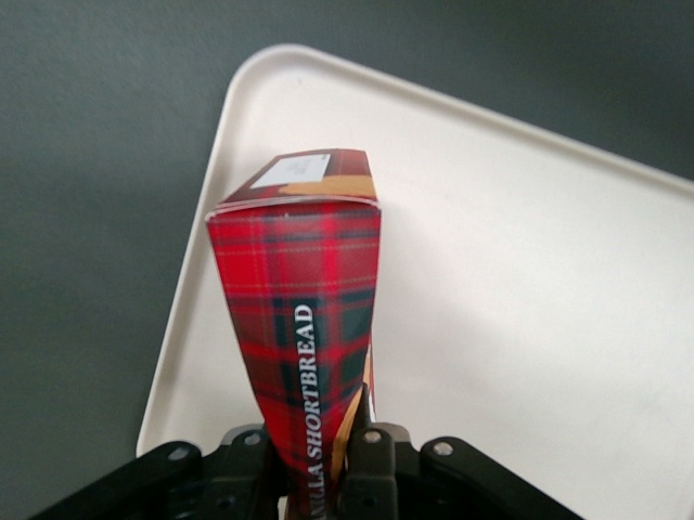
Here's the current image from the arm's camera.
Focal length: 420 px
Question: Give the depth of the red cookie box near (304,314) relative to the camera.
Answer: 98mm

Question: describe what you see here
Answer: a black gripper is holding a red plaid shortbread box over a white tray on a dark grey surface.

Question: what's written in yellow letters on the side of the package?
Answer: the letters are actually white, and the part you can read says shortbread.

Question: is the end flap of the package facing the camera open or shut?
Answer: it's shut.

